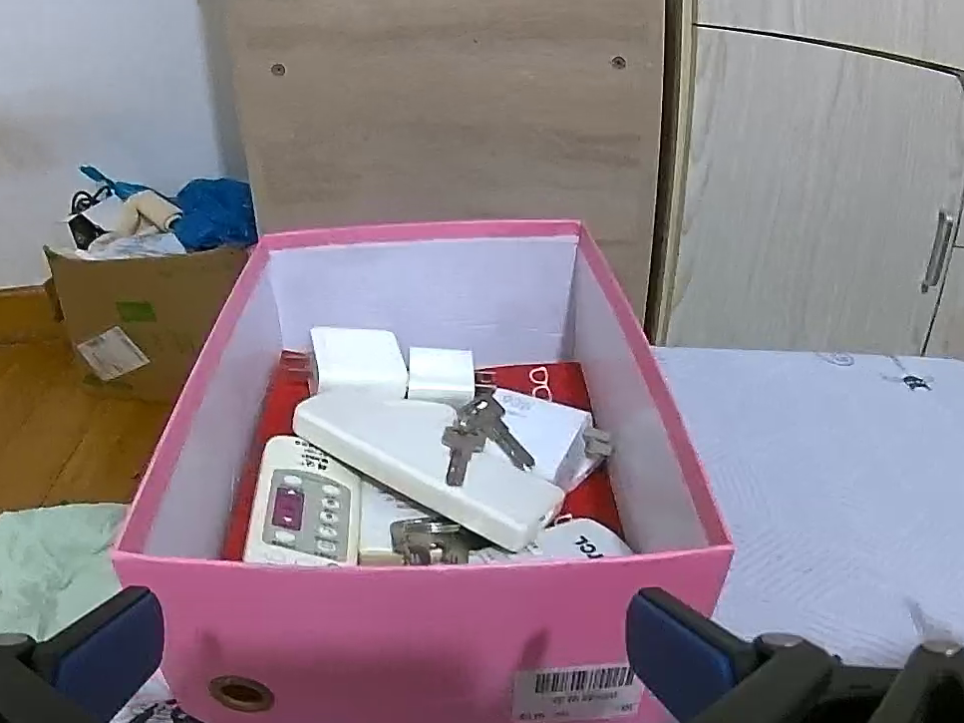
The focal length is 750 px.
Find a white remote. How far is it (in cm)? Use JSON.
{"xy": [308, 496], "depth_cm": 36.0}
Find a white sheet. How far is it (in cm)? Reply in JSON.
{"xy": [889, 514], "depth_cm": 36.2}
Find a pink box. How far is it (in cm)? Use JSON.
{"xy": [364, 653], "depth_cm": 24.6}
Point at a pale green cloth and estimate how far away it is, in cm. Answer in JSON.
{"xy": [37, 568], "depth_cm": 79.1}
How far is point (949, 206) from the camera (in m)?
0.663
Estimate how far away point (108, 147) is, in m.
1.132
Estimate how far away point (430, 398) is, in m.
0.442
